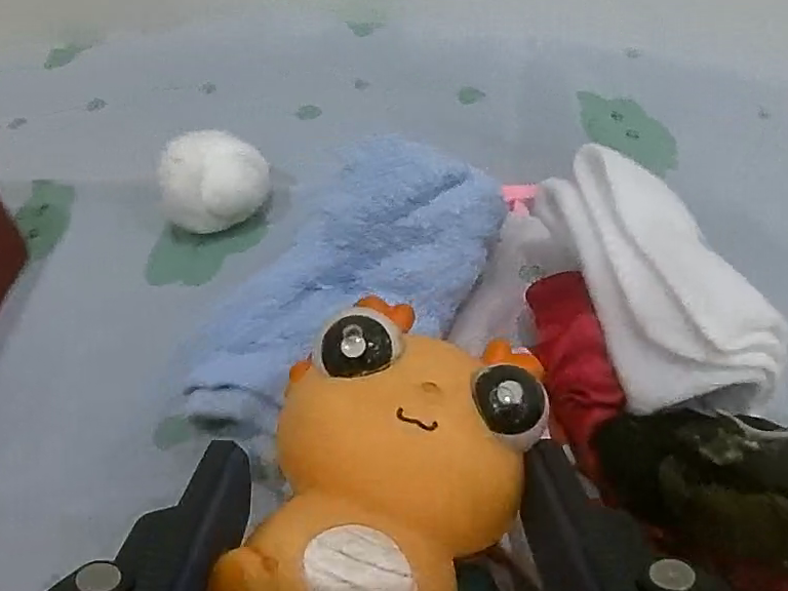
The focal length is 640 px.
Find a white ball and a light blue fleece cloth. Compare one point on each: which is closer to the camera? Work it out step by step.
White ball: at (214, 183), depth ~ 22.8 cm
Light blue fleece cloth: at (358, 242), depth ~ 18.3 cm
Depths: 18.3 < 22.8
Answer: light blue fleece cloth
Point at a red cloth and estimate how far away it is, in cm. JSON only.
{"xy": [579, 355], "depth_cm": 15.4}
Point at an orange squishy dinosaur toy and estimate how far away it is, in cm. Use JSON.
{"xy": [389, 488], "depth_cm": 9.2}
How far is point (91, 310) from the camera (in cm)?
22.6
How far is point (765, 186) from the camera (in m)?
0.234
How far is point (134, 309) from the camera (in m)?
0.223
